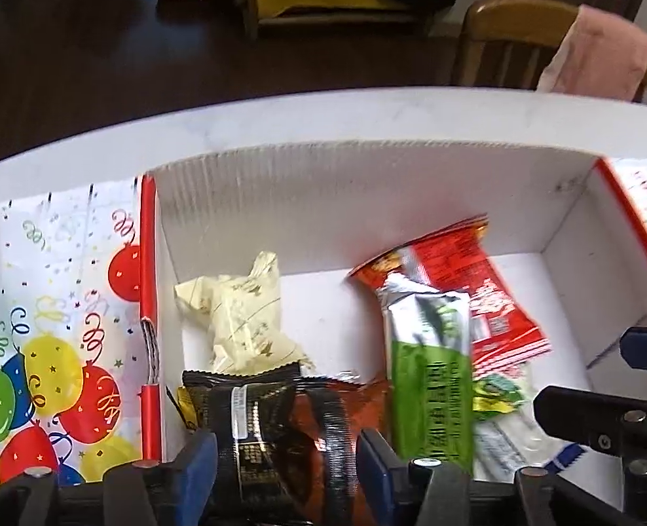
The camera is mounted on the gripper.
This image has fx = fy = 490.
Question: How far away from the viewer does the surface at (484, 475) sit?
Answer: ~25.7 cm

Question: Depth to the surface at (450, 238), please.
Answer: ~30.7 cm

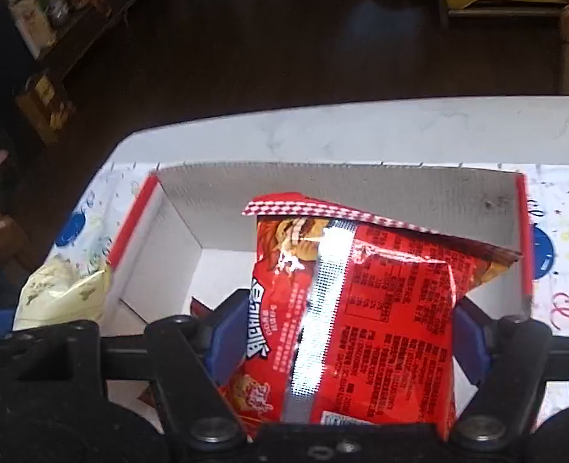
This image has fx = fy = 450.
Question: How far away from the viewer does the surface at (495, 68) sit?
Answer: ~154.7 cm

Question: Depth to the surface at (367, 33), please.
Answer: ~192.9 cm

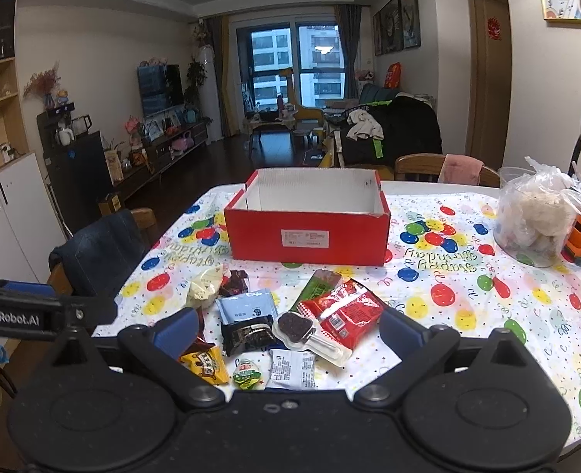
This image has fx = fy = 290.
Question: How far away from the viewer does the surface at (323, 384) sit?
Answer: ~31.5 cm

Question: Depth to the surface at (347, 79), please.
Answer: ~446.1 cm

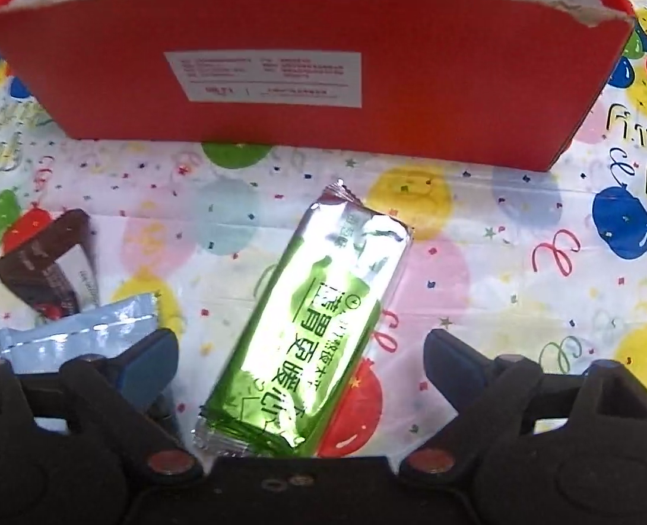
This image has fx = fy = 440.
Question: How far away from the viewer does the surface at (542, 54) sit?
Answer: ~13.1 cm

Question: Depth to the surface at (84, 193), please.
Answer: ~22.0 cm

